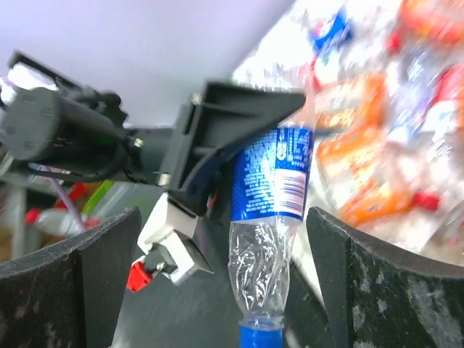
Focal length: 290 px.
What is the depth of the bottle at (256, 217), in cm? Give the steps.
Real span ≈ 5.6 cm
Endpoints: (231, 214), (300, 223)
Span in the image = √((300 − 231)² + (223 − 214)²) = 70 px
Distance = focal length × real span ÷ span in the image = 290 × 5.6 ÷ 70 = 23.2 cm
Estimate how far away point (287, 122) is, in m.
0.23
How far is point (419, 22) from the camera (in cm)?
44.2
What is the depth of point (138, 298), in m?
0.72
